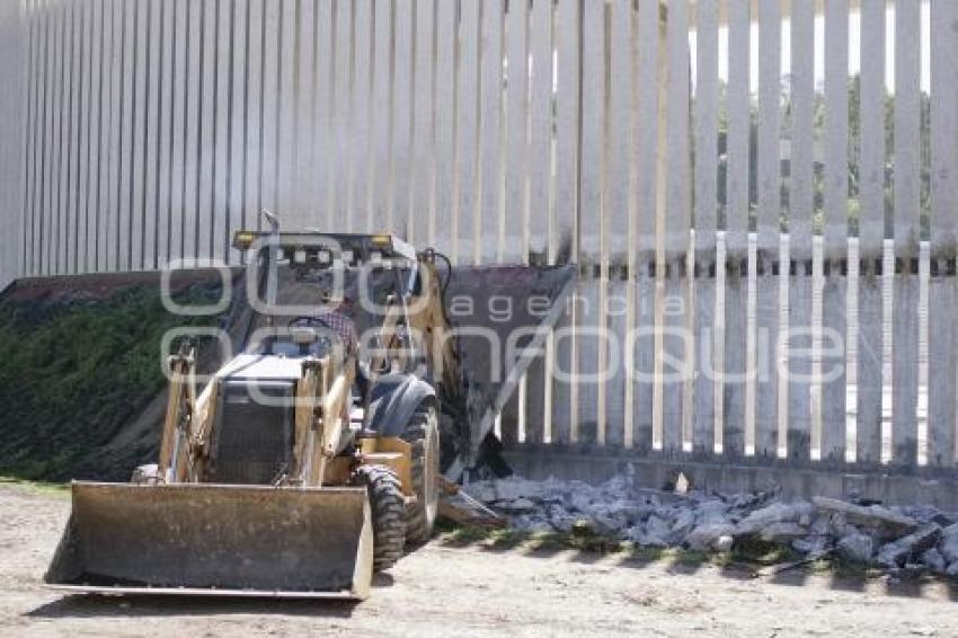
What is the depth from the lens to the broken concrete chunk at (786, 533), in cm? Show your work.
Edge pixels: (760, 533), (807, 531)
Actual span across the line of sight ≈ 32.4 cm
Apparent span = sqrt((807 - 760)^2 + (533 - 531)^2) = 47 px
Focal length ≈ 2470 px
Distance = focal length * actual span / apparent span = 2470 * 32.4 / 47 = 1702.7 cm
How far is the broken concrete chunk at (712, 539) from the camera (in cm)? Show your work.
Edge pixels: (685, 538), (732, 536)
Actual span across the line of sight ≈ 32.8 cm
Apparent span = sqrt((732 - 685)^2 + (538 - 536)^2) = 47 px
Distance = focal length * actual span / apparent span = 2470 * 32.8 / 47 = 1723.7 cm
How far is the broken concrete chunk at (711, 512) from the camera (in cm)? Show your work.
Edge pixels: (697, 513), (727, 513)
Actual span across the line of sight ≈ 22.1 cm
Apparent span = 727 - 697 = 30 px
Distance = focal length * actual span / apparent span = 2470 * 22.1 / 30 = 1819.6 cm
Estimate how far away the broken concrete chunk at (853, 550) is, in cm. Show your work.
Edge pixels: (835, 548), (875, 548)
Actual span across the line of sight ≈ 26.2 cm
Apparent span = 875 - 835 = 40 px
Distance = focal length * actual span / apparent span = 2470 * 26.2 / 40 = 1617.8 cm
